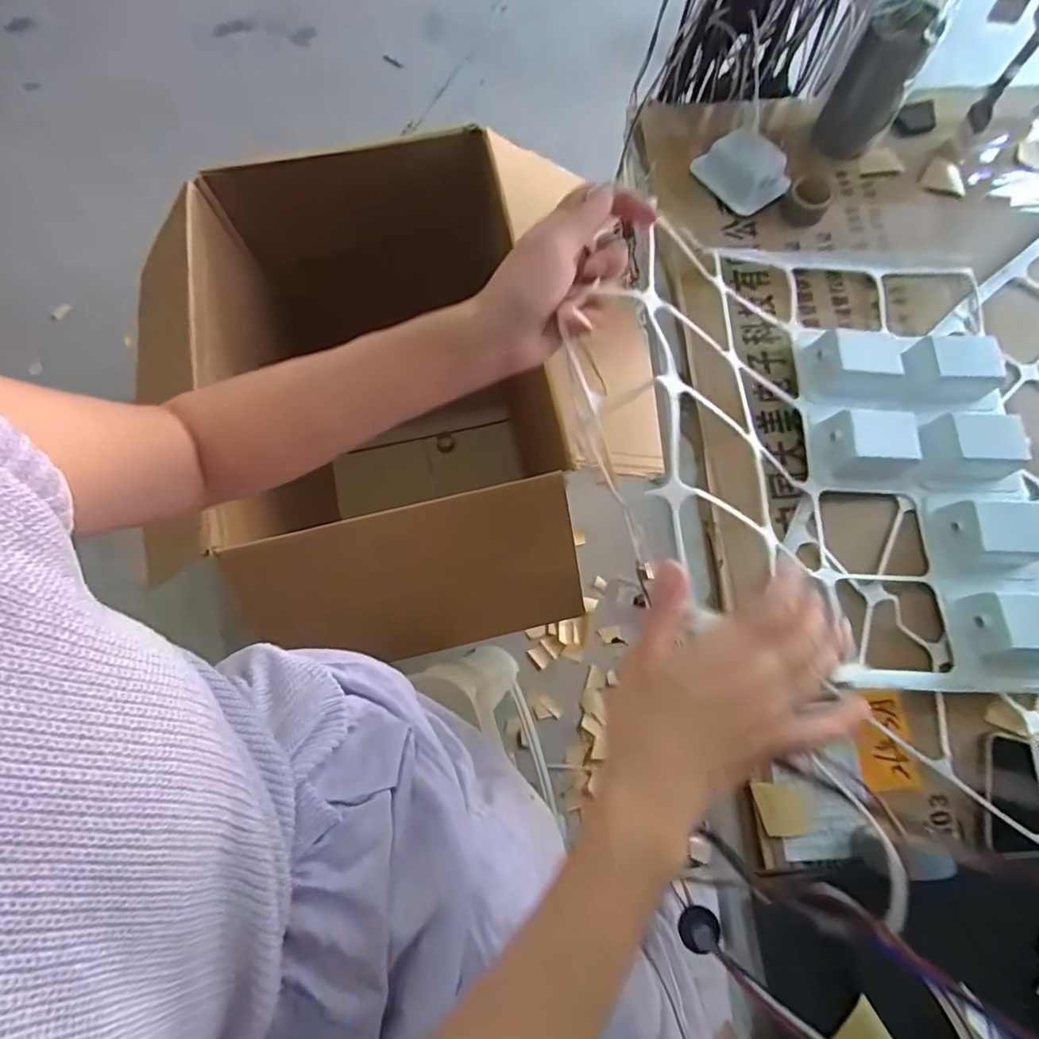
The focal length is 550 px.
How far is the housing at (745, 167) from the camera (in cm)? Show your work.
Opposite edges: (717, 139), (777, 200)
Actual size ≈ 7.7 cm
Apparent size = sqrt((777 - 717)^2 + (200 - 139)^2) = 86 px
Depth = focal length * actual size / apparent size = 550 * 7.7 / 86 = 49.2 cm
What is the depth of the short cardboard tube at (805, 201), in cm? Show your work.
Opposite edges: (779, 202), (831, 201)
Actual size ≈ 4.6 cm
Apparent size = sqrt((831 - 779)^2 + (202 - 201)^2) = 52 px
Depth = focal length * actual size / apparent size = 550 * 4.6 / 52 = 48.7 cm
